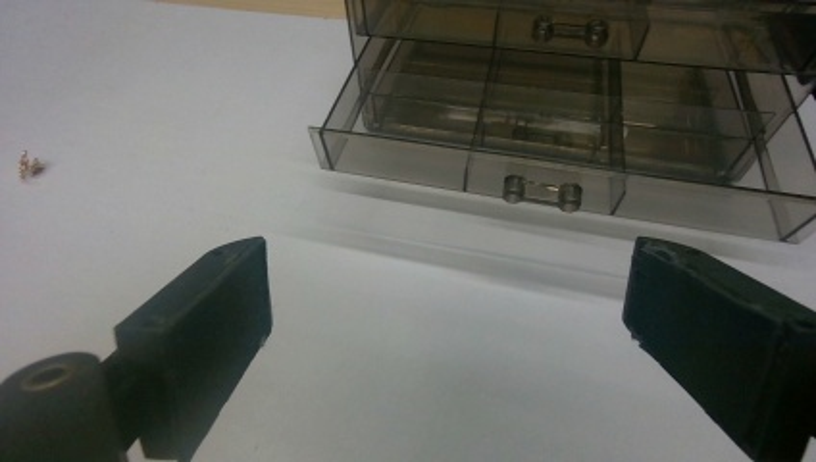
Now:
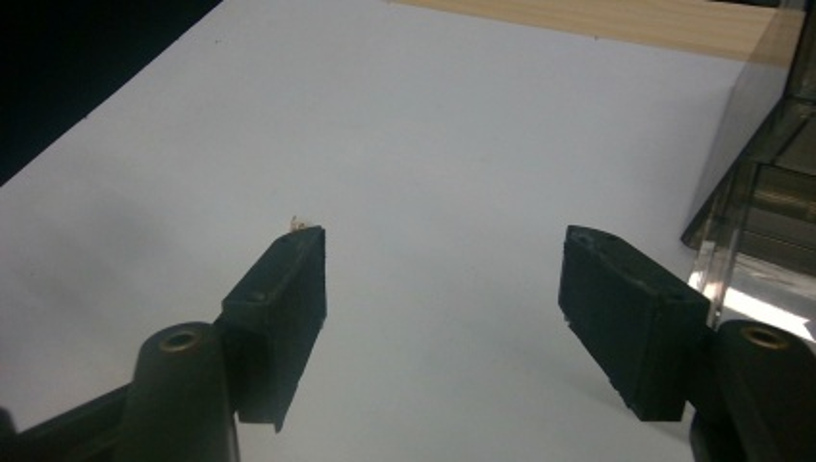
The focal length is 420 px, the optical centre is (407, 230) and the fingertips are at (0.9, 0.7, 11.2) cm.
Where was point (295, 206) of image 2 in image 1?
[34, 147]
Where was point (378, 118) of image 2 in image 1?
[135, 82]
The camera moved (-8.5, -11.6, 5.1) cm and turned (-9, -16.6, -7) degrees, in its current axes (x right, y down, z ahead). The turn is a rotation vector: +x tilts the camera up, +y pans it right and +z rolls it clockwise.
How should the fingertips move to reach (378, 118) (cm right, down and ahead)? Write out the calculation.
In image 1: (135, 82)
Lens distortion: small
With the camera's turn undone = (135, 82) rotated by (9, 16.6, 7) degrees = (293, 3)
Shift in y = 3 - 118 = -115 px
Pixels from centre = 3 - 230 = -227 px
Depth = (focal length × move down - pixels from centre × move ahead) / shift = (420 × (-11.6) - (-227) × 5.1) / (-115) = (-4872 - (-1157.7)) / (-115) = -3714.3 / (-115) = 32.3 cm
Right of the camera = (x - centre x) × depth / focal length = (378 - 407) × 32.3 / 420 = -2.2 cm
Down from the camera = (y - centre y) × depth / focal length = (118 - 230) × 32.3 / 420 = -8.6 cm
Offset = (right, down, depth) - fingertips = (-2.2, -8.6, 32.3) - (0.9, 0.7, 11.2) = (-3.1, -9.3, 21.1) cm
Between the fingers? no
